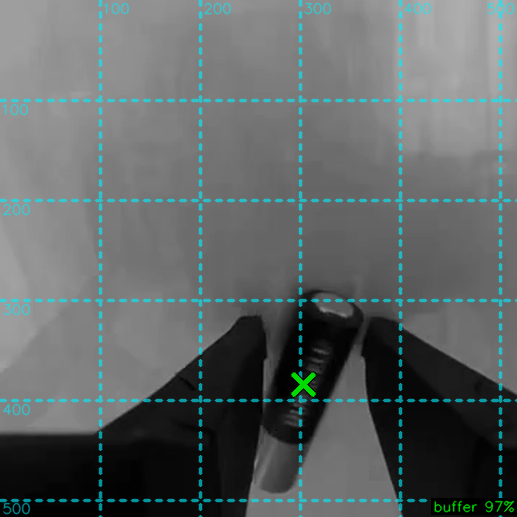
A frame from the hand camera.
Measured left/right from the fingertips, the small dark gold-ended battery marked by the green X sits 0.5cm to the left.
